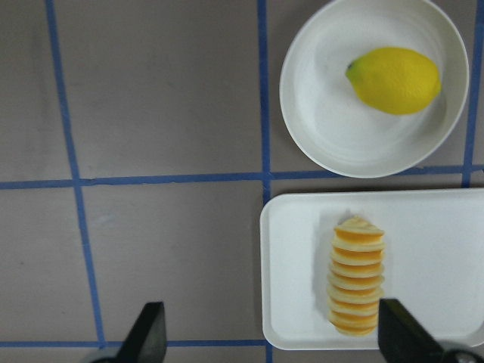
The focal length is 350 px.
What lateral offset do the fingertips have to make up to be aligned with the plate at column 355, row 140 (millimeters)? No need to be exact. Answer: right: 108 mm
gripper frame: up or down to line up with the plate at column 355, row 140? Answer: up
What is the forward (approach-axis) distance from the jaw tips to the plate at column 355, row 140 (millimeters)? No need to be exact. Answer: 225 mm
